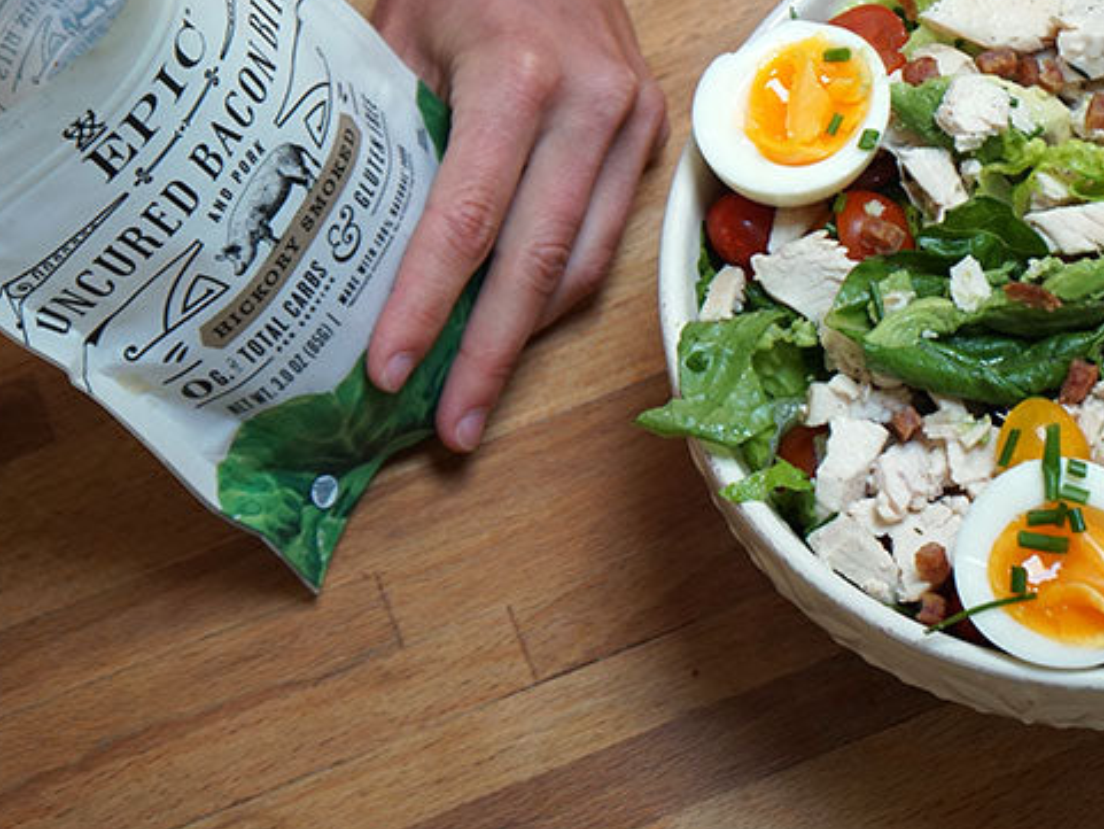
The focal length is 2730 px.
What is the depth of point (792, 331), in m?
0.702
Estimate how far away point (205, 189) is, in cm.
69.7
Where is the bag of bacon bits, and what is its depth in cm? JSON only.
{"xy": [193, 214], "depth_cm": 69.7}
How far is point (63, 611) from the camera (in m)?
0.786
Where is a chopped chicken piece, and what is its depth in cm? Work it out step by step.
Position in the image: (997, 14)
Endpoints: (921, 14), (1061, 14)
Size in pixels = 1061 - 921 = 140 px
Actual size: about 3.7 cm
Depth = focal length * actual size / size in pixels = 2730 * 3.7 / 140 = 72.2 cm
